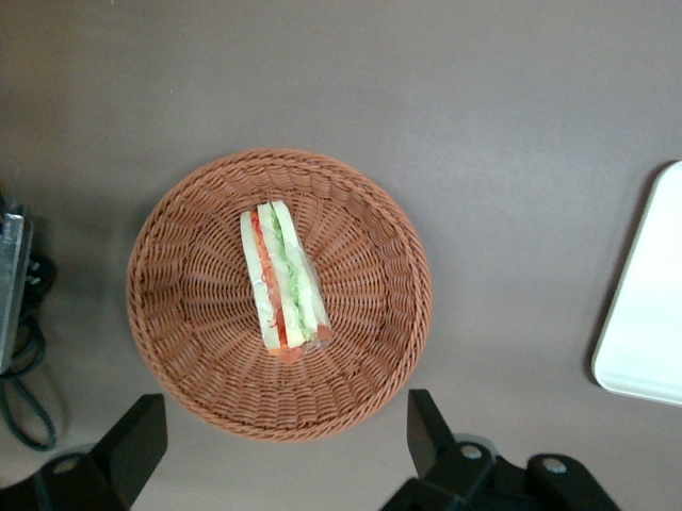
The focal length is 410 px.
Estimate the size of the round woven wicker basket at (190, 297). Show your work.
Physical size ≈ 29.0 cm
Edges: (127, 294), (431, 294)
Size in the image = 431 − 127 = 304 px
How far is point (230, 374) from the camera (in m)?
0.450
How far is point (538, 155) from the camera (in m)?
0.431
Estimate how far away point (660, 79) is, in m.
0.419
